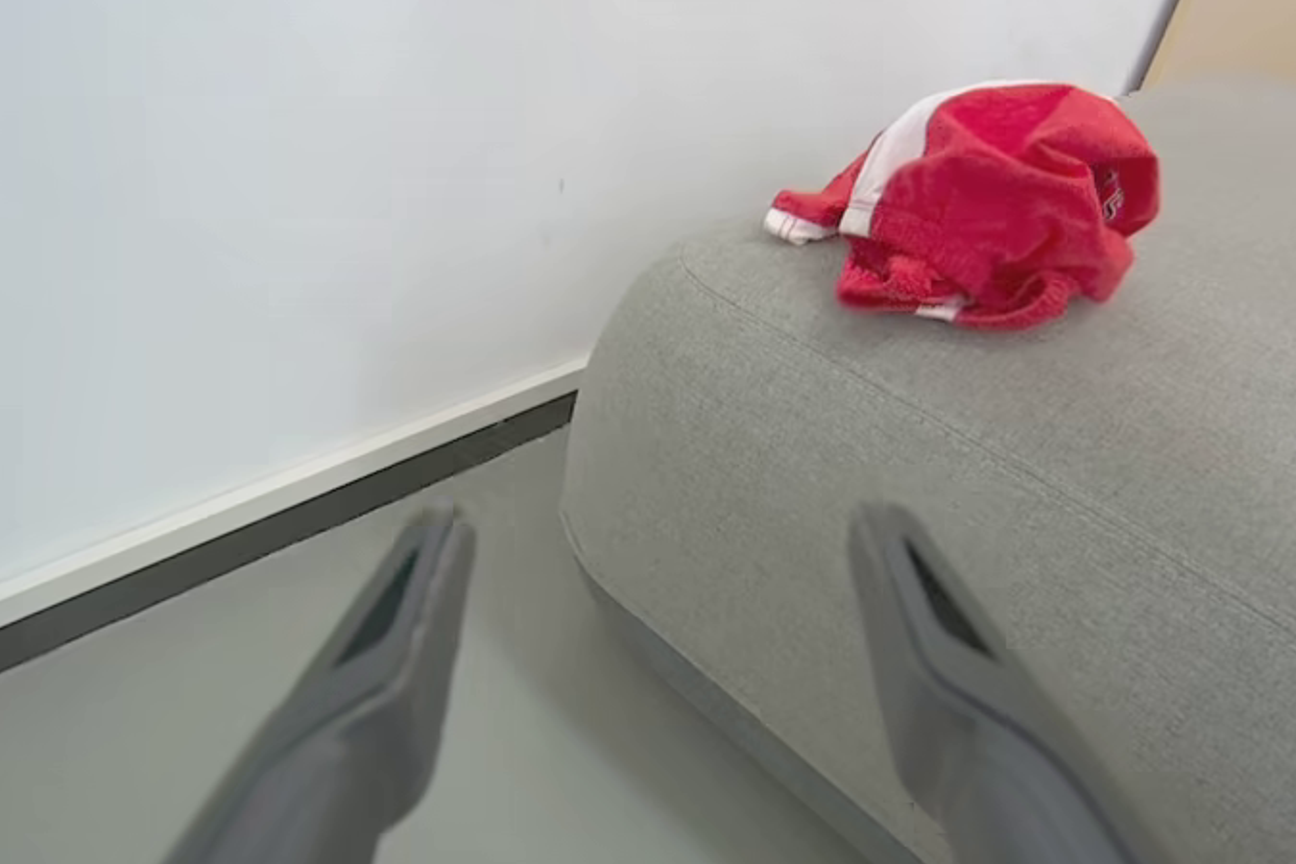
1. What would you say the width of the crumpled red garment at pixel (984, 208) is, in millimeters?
Somewhere near 114 mm.
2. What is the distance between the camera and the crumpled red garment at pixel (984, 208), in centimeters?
Roughly 43.8 cm from the viewpoint.
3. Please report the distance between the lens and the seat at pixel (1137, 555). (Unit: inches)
15.7 in or so.
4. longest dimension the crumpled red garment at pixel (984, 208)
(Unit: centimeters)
About 19.9 cm, I think.
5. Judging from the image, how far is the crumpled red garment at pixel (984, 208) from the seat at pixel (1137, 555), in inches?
Roughly 6.8 in.
